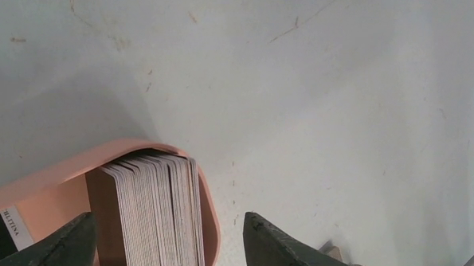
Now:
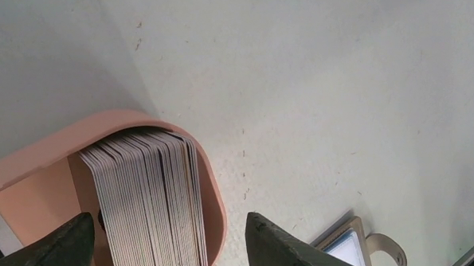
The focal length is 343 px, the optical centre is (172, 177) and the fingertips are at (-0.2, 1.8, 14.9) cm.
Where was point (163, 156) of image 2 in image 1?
[171, 170]
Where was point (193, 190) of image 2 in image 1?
[194, 201]
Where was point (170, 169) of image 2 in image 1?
[177, 182]
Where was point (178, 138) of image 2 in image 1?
[183, 158]
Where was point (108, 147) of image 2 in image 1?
[125, 163]
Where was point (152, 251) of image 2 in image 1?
[159, 253]
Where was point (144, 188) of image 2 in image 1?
[155, 197]
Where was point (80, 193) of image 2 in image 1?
[92, 206]
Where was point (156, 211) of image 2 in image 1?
[163, 218]
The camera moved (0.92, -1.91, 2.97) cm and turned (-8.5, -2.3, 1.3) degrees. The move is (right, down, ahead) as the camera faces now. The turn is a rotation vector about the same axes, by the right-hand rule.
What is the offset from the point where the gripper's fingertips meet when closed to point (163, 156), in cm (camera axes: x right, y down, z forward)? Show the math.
Match in image 1: (171, 170)
Lens distortion: small
With the camera's turn undone = (171, 170) rotated by (8.5, 2.3, -1.3) degrees = (184, 118)
Shift in y = 118 - 156 = -38 px
Pixels from centre = 118 - 177 = -59 px
Depth = (focal length * move down - pixels from centre * move ahead) / shift = (343 * (-1.91) - (-59) * 2.97) / (-38) = (-655.13 - (-175.23)) / (-38) = -479.9 / (-38) = 12.6 cm
Right of the camera = (x - centre x) * depth / focal length = (163 - 172) * 12.6 / 343 = -0.3 cm
Down from the camera = (y - centre y) * depth / focal length = (156 - 177) * 12.6 / 343 = -0.8 cm
Offset = (right, down, depth) - fingertips = (-0.3, -0.8, 12.6) - (-0.2, 1.8, 14.9) = (-0.1, -2.6, -2.3) cm
If I closed now, would that point be between the fingertips? no
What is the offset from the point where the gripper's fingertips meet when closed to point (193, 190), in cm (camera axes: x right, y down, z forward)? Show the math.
Match in image 1: (194, 201)
Lens distortion: small
With the camera's turn undone = (194, 201) rotated by (8.5, 2.3, -1.3) degrees = (208, 149)
Shift in y = 149 - 190 = -41 px
Pixels from centre = 149 - 177 = -28 px
Depth = (focal length * move down - pixels from centre * move ahead) / shift = (343 * (-1.91) - (-28) * 2.97) / (-41) = (-655.13 - (-83.16)) / (-41) = -571.97 / (-41) = 14.0 cm
Right of the camera = (x - centre x) * depth / focal length = (193 - 172) * 14.0 / 343 = 0.9 cm
Down from the camera = (y - centre y) * depth / focal length = (190 - 177) * 14.0 / 343 = 0.5 cm
Offset = (right, down, depth) - fingertips = (0.9, 0.5, 14.0) - (-0.2, 1.8, 14.9) = (1.1, -1.3, -0.9) cm
If I closed now, would that point be between the fingertips? maybe
